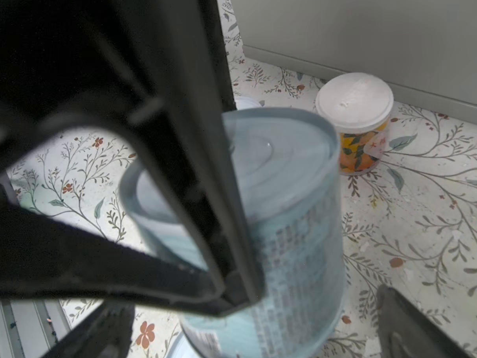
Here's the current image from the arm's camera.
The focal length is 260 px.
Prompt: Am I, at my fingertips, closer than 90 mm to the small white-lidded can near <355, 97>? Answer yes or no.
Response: no

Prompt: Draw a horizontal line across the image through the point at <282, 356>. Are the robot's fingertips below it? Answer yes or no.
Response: no

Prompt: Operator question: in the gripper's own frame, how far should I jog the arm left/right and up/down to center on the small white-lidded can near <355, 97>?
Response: 91 mm right, 22 mm up

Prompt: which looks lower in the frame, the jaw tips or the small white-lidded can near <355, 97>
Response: the jaw tips

